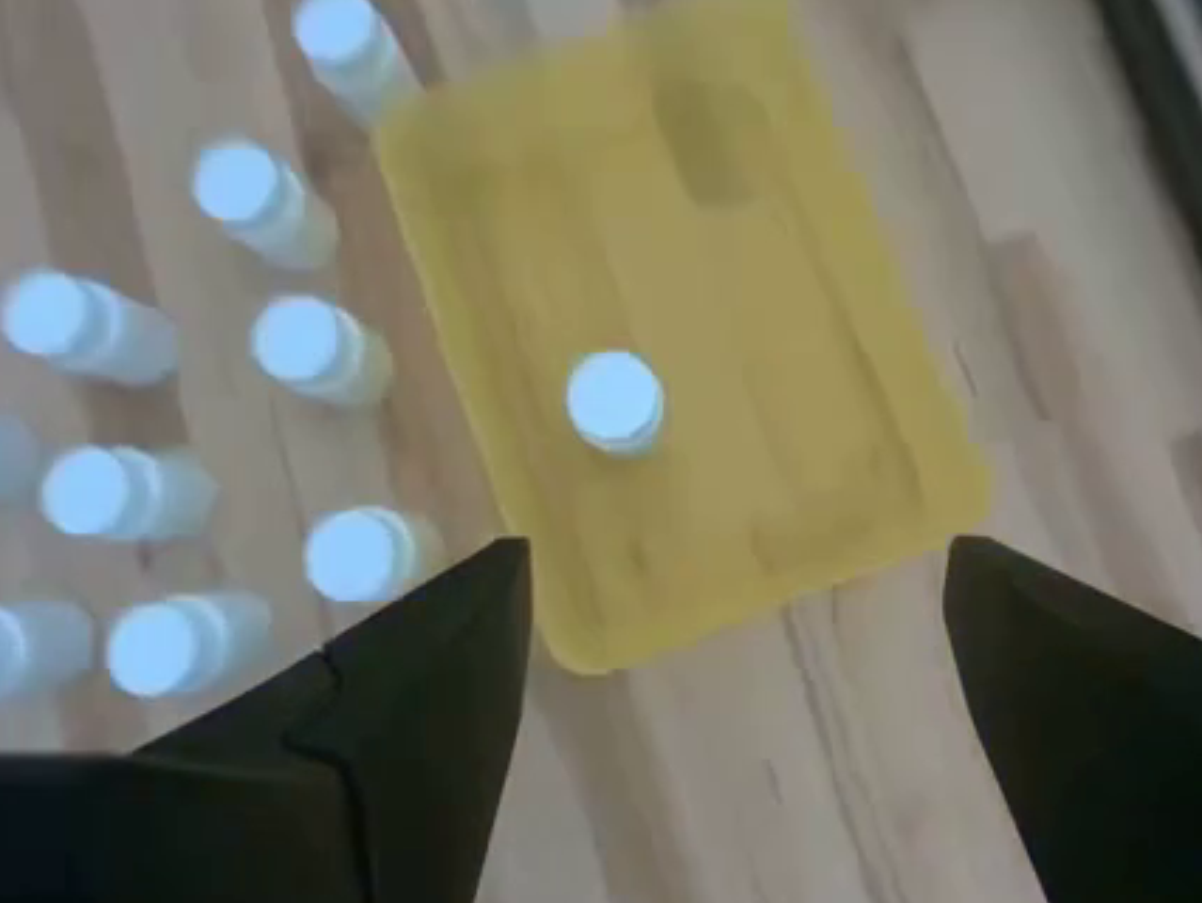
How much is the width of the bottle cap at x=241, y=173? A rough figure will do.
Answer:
4 cm
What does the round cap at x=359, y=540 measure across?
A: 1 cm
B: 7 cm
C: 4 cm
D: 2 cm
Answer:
C
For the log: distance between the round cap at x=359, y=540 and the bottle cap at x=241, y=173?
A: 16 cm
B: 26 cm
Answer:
A
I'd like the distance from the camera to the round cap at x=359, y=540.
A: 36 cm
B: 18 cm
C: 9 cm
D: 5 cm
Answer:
A
